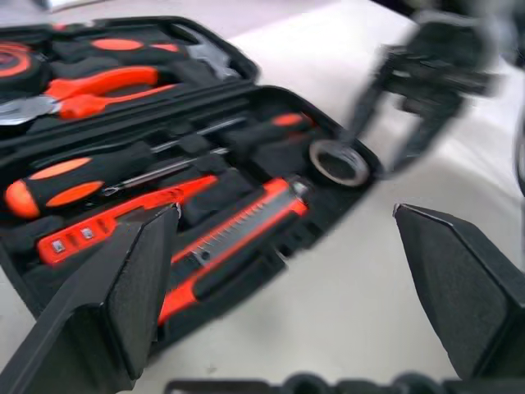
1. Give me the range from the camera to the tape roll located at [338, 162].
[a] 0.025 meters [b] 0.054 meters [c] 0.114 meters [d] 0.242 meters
d
